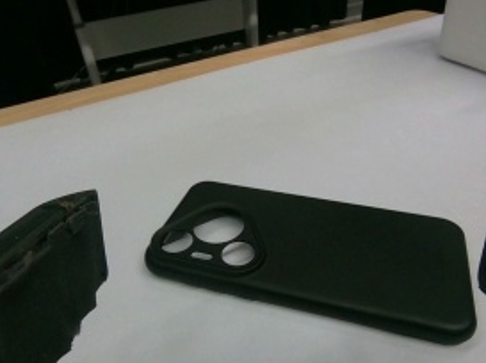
Query: Which direction, right or left, would you tug the black phone case at <360, 264> to get it farther from the middle of the image?
A: right
B: left
Result: A
Query: Suppose the picture is shown in a mirror. Does the black phone case at <360, 264> then appear on the left?
A: yes
B: no
Result: A
